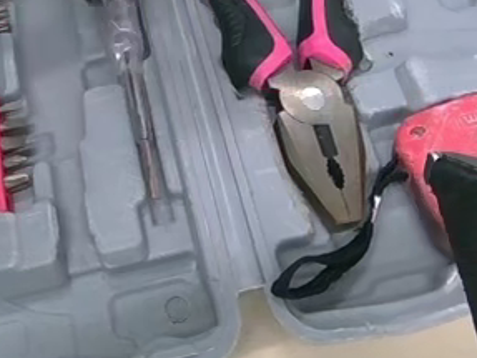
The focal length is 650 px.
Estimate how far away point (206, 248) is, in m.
0.20
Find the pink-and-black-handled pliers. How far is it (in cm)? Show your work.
Location: (316, 120)
Edge pixels: (224, 63), (352, 23)
Size in pixels = sqrt((352 - 224)**2 + (63 - 23)**2) = 134 px
True size ~ 4.8 cm
Distance = focal length * true size / size in pixels = 650 * 4.8 / 134 = 23.3 cm
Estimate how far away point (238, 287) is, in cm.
19.5
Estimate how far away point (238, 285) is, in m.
0.20
